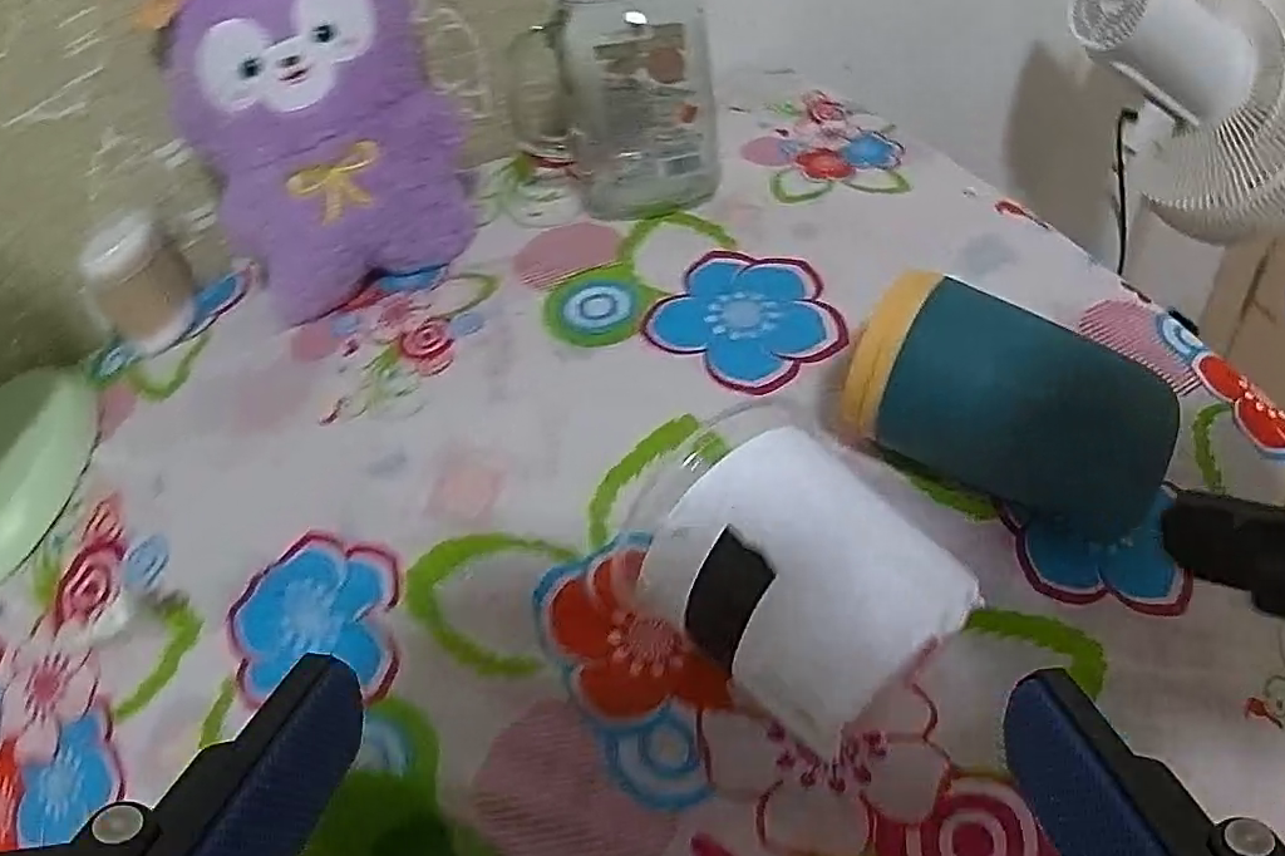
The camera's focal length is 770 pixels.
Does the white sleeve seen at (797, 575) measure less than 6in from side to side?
yes

